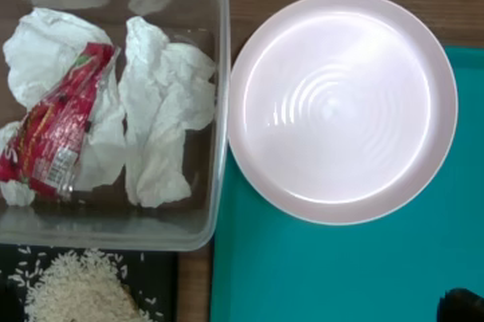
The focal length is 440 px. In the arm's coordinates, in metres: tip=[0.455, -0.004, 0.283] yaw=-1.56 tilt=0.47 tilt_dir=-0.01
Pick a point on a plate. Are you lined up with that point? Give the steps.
Plate: at (342, 118)
Going straight down, the gripper lands at: (228, 196)
Error right in the picture ≈ 0.097 m
Error up in the picture ≈ 0.067 m
Picture right, in the arm's axes = (cos(yaw), sin(yaw)) = (cos(-1.56), sin(-1.56)) = (0.011, -1.000)
Picture up, in the arm's axes = (-sin(yaw), cos(yaw)) = (1.000, 0.011)
Move = error right × picture right + error up × picture up = 0.097 × (0.011, -1.000) + 0.067 × (1.000, 0.011) = (0.068, -0.096) m
New position = tip + move = (0.455, -0.004) + (0.068, -0.096) = (0.523, -0.100) m
Length of the move = √(0.068² + (-0.096)²) = 0.118 m
Lined up (within 0.02 m)? 0.118 ≥ 0.02, so no
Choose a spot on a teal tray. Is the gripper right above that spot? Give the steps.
Teal tray: at (327, 291)
Going straight down, the gripper lands at: (228, 196)
Error right in the picture ≈ 0.087 m
Error up in the picture ≈ -0.083 m
Picture right, in the arm's axes = (cos(yaw), sin(yaw)) = (cos(-1.56), sin(-1.56)) = (0.011, -1.000)
Picture up, in the arm's axes = (-sin(yaw), cos(yaw)) = (1.000, 0.011)
Move = error right × picture right + error up × picture up = 0.087 × (0.011, -1.000) + (-0.083) × (1.000, 0.011) = (-0.082, -0.088) m
New position = tip + move = (0.455, -0.004) + (-0.082, -0.088) = (0.373, -0.092) m
Length of the move = √((-0.082)² + (-0.088)²) = 0.120 m
Lined up (within 0.02 m)? 0.120 ≥ 0.02, so no
